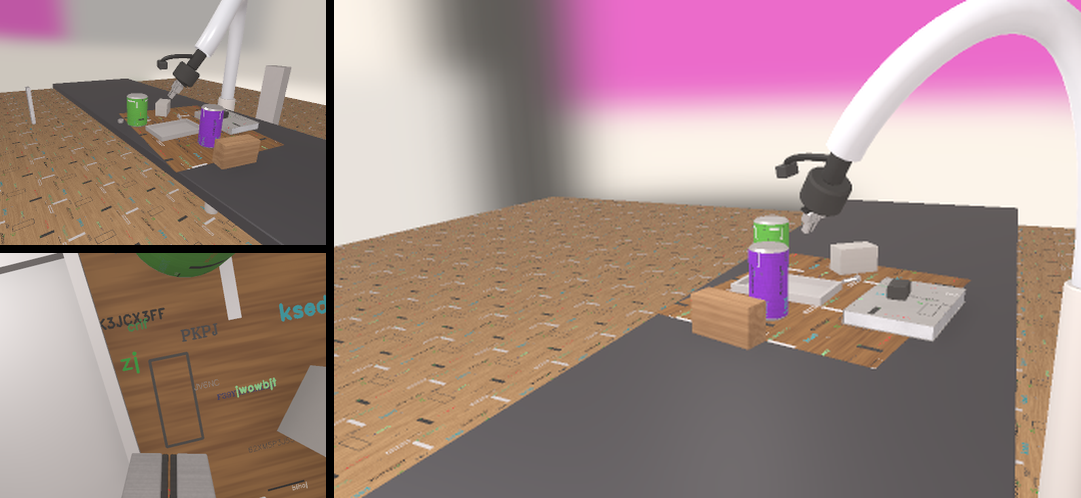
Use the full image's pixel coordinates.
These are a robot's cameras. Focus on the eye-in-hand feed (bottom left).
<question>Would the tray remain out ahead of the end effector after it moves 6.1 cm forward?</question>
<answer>yep</answer>
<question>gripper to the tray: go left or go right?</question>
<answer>The answer is left.</answer>
